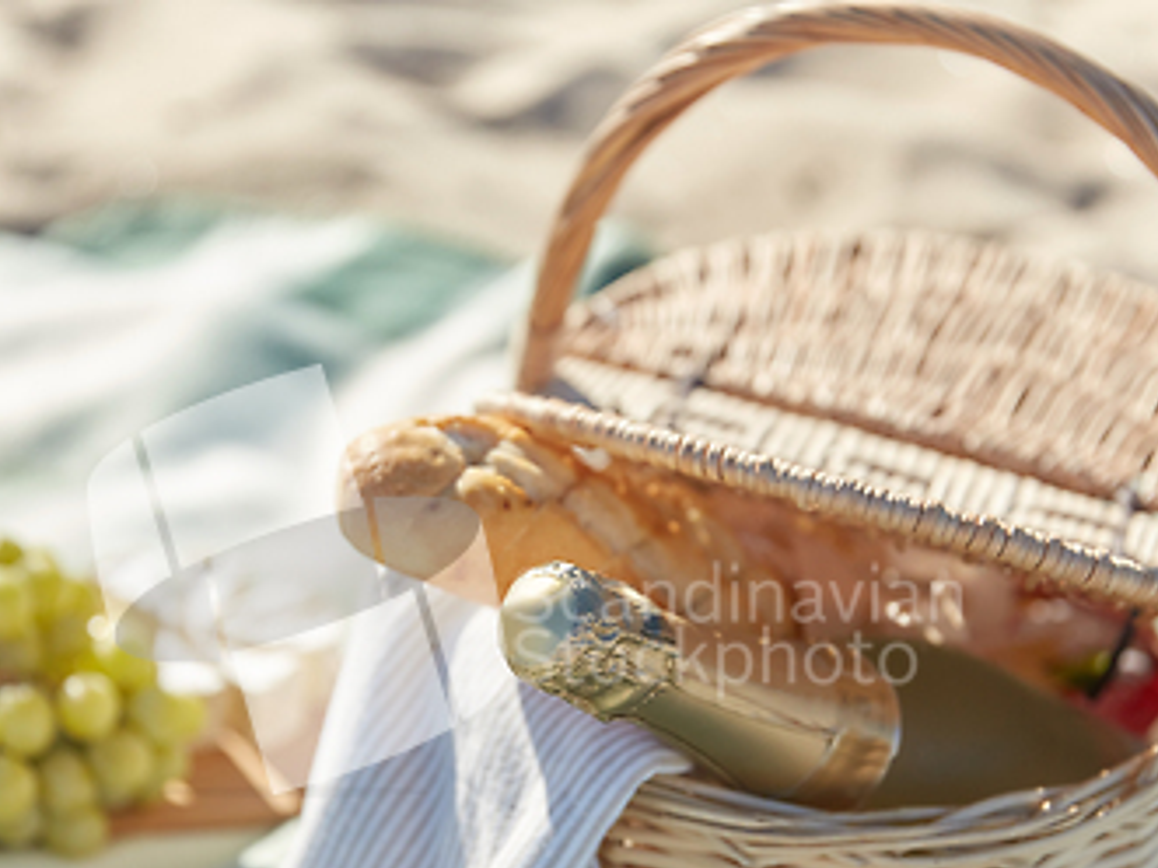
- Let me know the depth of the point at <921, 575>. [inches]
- 37.0 in
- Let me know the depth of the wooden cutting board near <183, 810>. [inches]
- 39.7 in
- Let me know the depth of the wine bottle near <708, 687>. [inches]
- 30.8 in
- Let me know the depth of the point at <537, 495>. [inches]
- 32.6 in
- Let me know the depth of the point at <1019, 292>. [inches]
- 41.7 in
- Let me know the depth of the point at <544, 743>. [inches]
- 32.1 in
